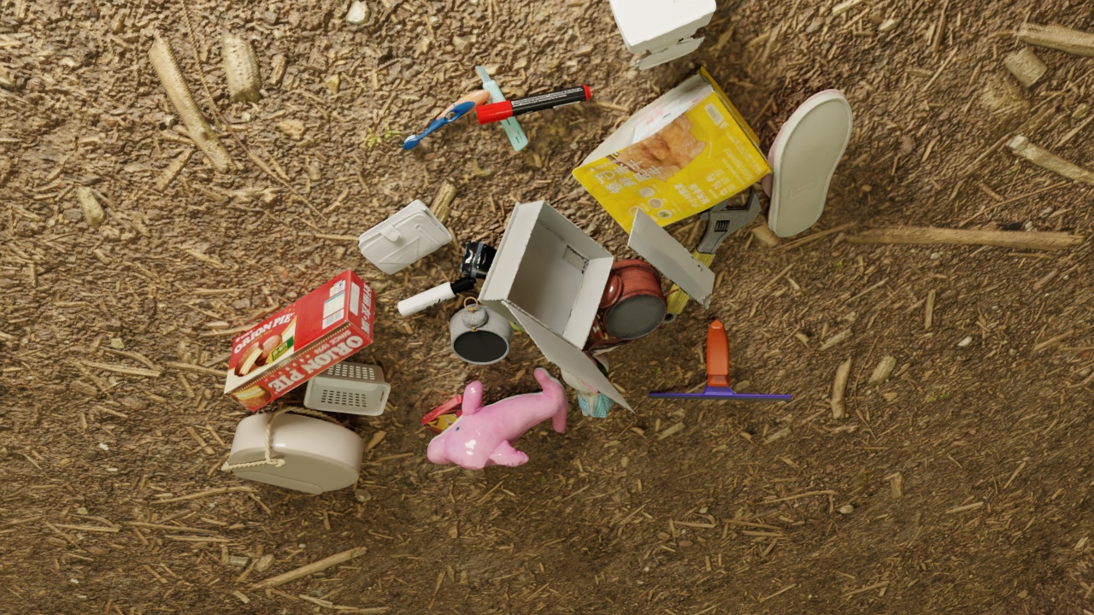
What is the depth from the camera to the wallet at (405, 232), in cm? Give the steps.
Edges: (369, 261), (436, 217)
Physical size across the line of sight ≈ 11.3 cm
Size in the image = √((436 − 369)² + (261 − 217)²) = 80 px
Focal length ≈ 780 px
Depth = focal length × physical size ÷ size in the image = 780 × 11.3 ÷ 80 = 110.2 cm
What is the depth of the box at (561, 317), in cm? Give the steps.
Edges: (491, 264), (630, 408)
Physical size across the line of sight ≈ 26.4 cm
Size in the image = √((630 − 491)² + (408 − 264)²) = 200 px
Depth = focal length × physical size ÷ size in the image = 780 × 26.4 ÷ 200 = 103.0 cm
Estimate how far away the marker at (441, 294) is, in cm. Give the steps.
Edges: (398, 310), (475, 280)
Physical size across the line of sight ≈ 12.6 cm
Size in the image = √((475 − 398)² + (310 − 280)²) = 83 px
Depth = focal length × physical size ÷ size in the image = 780 × 12.6 ÷ 83 = 118.4 cm
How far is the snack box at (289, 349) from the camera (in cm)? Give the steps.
Edges: (224, 388), (374, 300)
Physical size across the line of sight ≈ 25.7 cm
Size in the image = √((374 − 224)² + (388 − 300)²) = 174 px
Depth = focal length × physical size ÷ size in the image = 780 × 25.7 ÷ 174 = 115.2 cm
